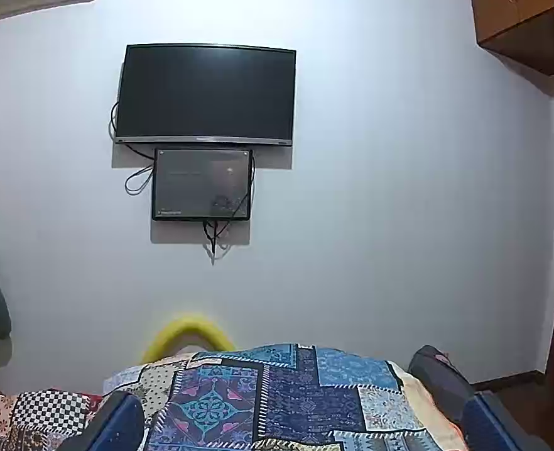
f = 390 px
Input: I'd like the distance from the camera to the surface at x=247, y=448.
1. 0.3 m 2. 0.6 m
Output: 2
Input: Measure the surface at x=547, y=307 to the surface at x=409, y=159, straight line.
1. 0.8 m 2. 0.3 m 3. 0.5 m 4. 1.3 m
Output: 4
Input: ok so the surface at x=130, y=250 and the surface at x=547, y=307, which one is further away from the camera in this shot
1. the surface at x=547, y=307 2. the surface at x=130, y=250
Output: 1
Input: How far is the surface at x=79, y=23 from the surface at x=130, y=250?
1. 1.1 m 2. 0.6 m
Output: 1
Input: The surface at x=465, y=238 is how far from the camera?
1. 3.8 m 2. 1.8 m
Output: 2
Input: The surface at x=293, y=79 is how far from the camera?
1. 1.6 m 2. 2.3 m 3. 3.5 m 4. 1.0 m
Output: 1
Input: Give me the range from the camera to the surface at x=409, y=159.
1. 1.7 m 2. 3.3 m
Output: 1
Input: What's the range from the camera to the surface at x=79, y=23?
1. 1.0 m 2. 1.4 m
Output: 2
